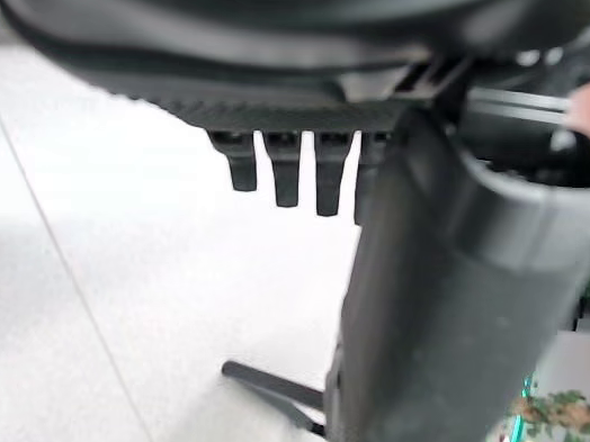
* **depth reading for the spot at x=369, y=325:** 71 mm
* **depth reading for the spot at x=416, y=373:** 66 mm
* **depth reading for the spot at x=506, y=5:** 46 mm
* **depth reading for the spot at x=118, y=330:** 552 mm
